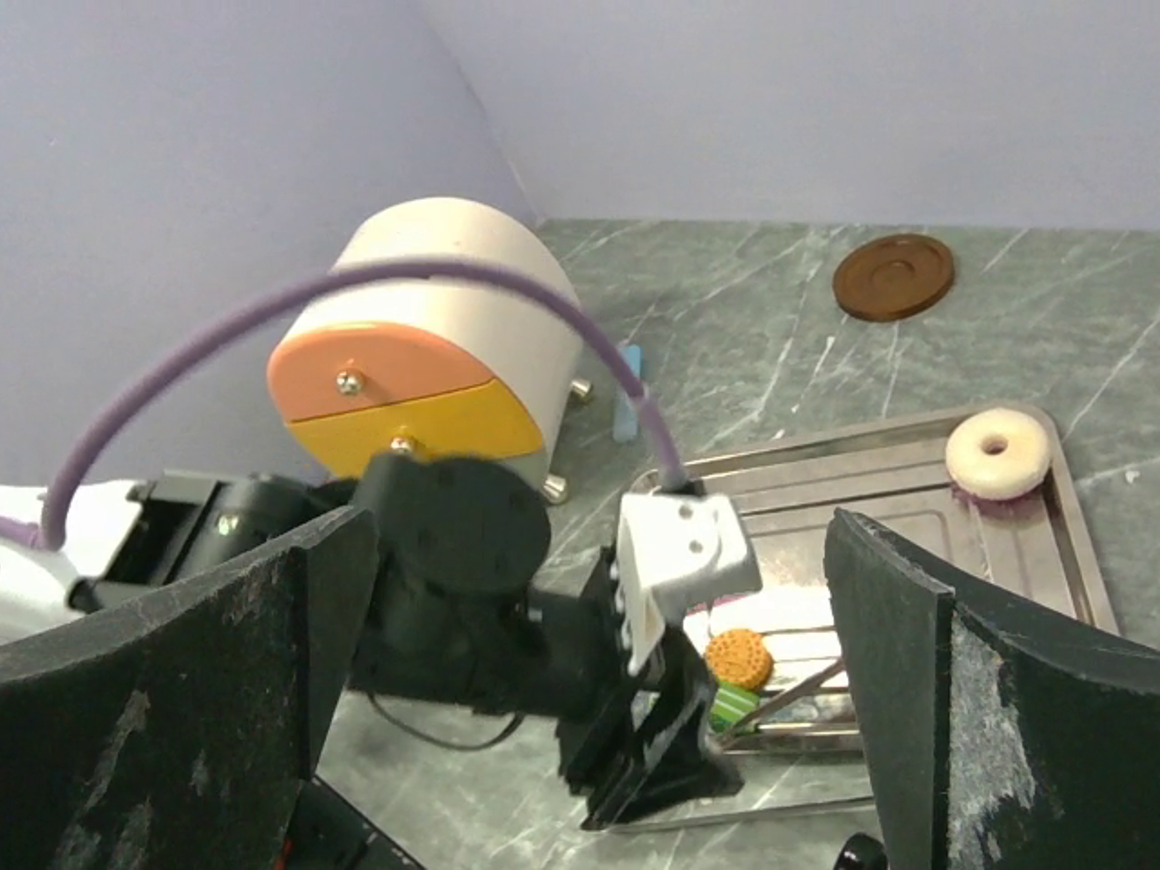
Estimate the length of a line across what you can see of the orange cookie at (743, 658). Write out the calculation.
Physical size ≈ 4.8 cm
Edge pixels: (708, 646), (771, 668)
Size in pixels = sqrt((771 - 708)^2 + (668 - 646)^2) = 67 px
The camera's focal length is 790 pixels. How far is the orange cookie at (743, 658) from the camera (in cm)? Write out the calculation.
Distance = focal length * physical size / size in pixels = 790 * 4.8 / 67 = 56.6 cm
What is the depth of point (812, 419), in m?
0.678
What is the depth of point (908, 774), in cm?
10.5
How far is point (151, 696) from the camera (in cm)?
8.1
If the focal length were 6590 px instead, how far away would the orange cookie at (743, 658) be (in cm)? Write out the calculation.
Distance = focal length * physical size / size in pixels = 6590 * 4.8 / 67 = 472.1 cm
